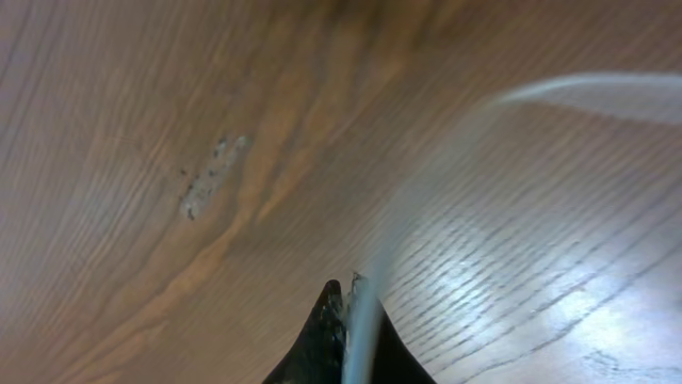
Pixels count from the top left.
Would the spot at (122, 294) be farther from the viewpoint than the spot at (604, 188)?
A: No
B: Yes
=> B
Which object lies further away from the lens, the spot at (613, 224) or the spot at (187, 304)?
A: the spot at (613, 224)
B: the spot at (187, 304)
=> B
Give an estimate of the distance between the spot at (611, 140) and the spot at (604, 188).
=> 23mm
Less than 69mm between the lens and the spot at (653, 260)?
A: No
B: Yes
=> A
Report the depth value at the spot at (535, 211).
A: 308mm
B: 176mm
C: 100mm
D: 57mm
=> B
